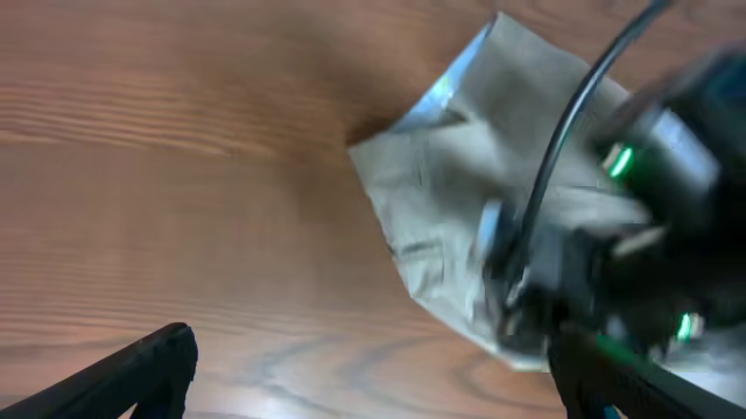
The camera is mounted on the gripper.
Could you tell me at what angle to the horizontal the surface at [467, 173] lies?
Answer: 2 deg
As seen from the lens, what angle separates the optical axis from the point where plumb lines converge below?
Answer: 14 deg
